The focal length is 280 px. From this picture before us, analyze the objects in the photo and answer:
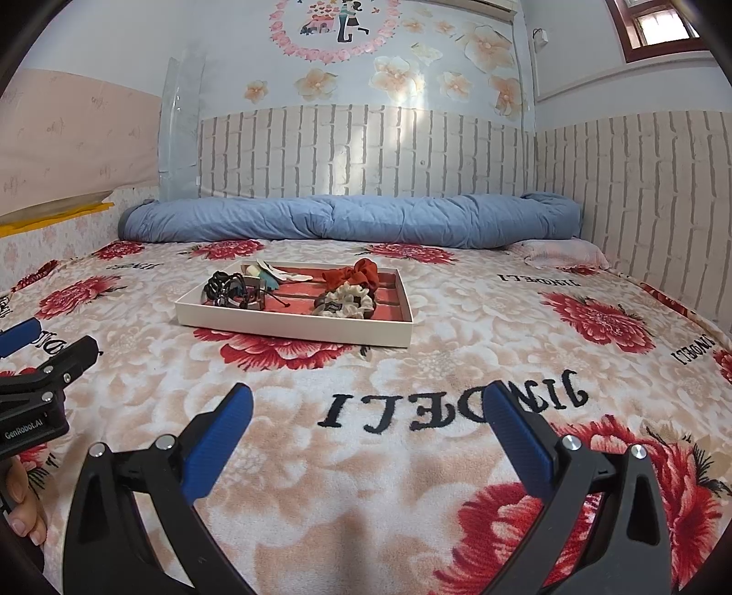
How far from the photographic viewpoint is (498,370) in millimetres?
284

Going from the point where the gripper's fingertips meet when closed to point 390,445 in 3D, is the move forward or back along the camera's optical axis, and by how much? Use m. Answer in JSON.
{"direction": "forward", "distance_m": 0.066}

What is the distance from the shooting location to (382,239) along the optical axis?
0.939 metres

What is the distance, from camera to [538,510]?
0.118 metres

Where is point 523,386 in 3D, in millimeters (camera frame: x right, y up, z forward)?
(164, -90, 254)

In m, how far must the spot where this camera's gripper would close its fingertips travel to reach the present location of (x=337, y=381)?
0.153

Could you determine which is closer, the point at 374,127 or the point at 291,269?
the point at 291,269

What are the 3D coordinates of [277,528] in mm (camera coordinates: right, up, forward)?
(-51, -130, 115)

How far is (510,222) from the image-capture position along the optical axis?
88.9cm

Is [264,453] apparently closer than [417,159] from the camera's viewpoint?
Yes

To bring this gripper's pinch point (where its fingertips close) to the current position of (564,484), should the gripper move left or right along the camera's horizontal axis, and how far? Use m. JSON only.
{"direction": "right", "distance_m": 0.048}

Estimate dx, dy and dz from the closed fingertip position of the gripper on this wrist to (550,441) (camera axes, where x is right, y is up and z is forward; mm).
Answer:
(54, -6, -65)

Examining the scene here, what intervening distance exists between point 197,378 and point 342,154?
1261 millimetres

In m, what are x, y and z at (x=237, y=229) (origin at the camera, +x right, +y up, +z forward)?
(-0.465, 0.252, 0.916)

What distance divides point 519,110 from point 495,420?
1.683 m

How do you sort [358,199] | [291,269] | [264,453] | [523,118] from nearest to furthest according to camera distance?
[264,453] < [291,269] < [358,199] < [523,118]

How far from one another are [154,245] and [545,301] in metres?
1.353

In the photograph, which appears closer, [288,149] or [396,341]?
[396,341]

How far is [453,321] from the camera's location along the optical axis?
1.316 feet

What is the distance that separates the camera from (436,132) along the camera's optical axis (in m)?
1.190

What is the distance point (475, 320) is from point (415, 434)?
0.243 metres

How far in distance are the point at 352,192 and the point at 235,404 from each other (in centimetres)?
133.5

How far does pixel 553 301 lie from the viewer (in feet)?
1.641

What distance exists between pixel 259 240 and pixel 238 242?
0.076m

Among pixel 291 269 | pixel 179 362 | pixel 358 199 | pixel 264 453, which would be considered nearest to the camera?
pixel 264 453

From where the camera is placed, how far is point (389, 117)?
1165 mm

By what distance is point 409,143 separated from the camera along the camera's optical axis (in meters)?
1.215
